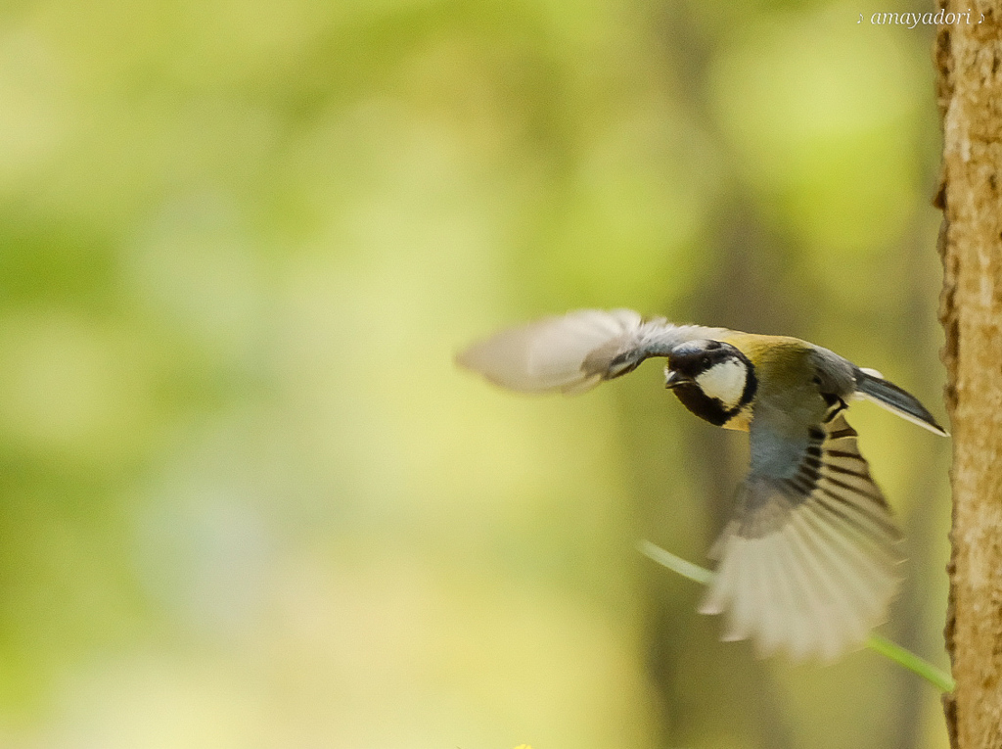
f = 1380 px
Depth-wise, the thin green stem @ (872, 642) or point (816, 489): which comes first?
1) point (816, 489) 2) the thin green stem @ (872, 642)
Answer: 1
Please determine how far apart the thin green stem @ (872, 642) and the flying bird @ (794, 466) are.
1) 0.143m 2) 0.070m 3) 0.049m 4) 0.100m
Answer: 4
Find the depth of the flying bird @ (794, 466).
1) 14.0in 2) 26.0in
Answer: 1
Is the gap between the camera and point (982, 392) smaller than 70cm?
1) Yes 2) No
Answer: 1
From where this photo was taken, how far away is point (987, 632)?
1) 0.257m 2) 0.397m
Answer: 2
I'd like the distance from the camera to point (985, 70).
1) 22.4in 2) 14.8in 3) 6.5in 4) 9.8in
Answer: 2
